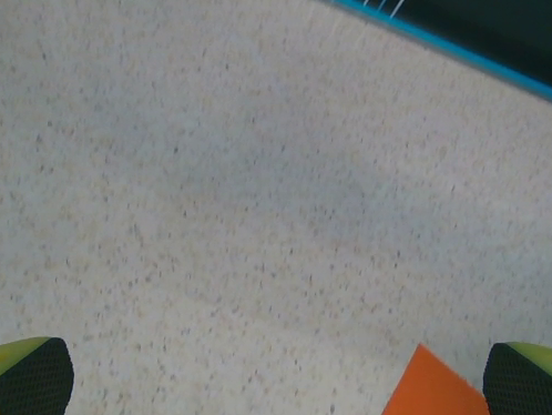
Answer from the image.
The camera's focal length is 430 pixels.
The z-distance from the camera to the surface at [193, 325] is 307 millimeters.
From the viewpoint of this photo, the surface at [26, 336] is 274 millimeters away.
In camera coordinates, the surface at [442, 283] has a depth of 382 millimeters.
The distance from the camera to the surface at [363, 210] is 388 millimeters.
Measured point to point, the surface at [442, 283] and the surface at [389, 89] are 210 millimeters apart.
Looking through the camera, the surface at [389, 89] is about 460 millimeters away.
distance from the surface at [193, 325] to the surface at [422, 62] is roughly 386 millimeters
